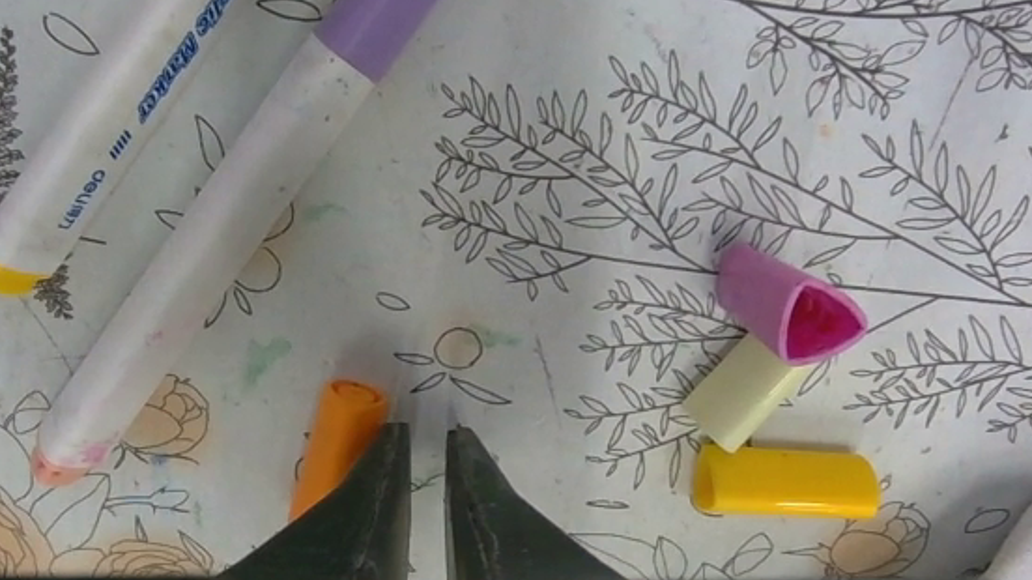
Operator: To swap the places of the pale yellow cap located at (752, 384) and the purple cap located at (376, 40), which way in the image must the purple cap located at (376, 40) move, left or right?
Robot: Right
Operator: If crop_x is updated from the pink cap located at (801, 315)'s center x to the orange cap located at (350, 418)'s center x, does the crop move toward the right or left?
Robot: Left
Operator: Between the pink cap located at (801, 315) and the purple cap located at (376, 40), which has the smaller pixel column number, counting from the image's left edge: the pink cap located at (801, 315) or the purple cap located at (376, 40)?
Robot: The purple cap
